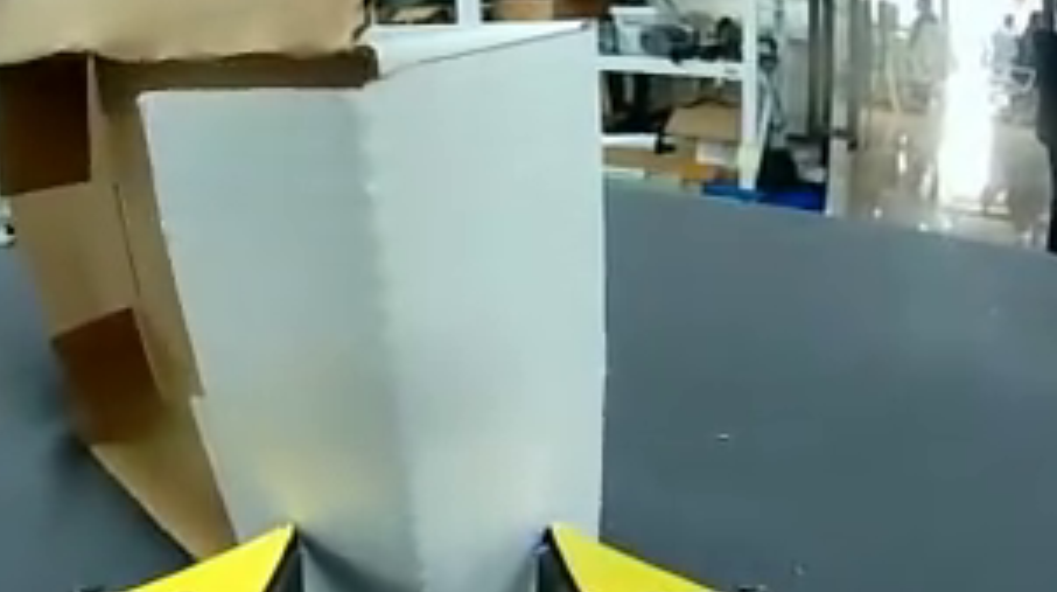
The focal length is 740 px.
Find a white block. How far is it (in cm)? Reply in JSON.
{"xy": [390, 317], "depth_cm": 7.8}
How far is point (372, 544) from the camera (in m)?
0.10
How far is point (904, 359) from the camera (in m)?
0.27
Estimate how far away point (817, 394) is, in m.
0.25
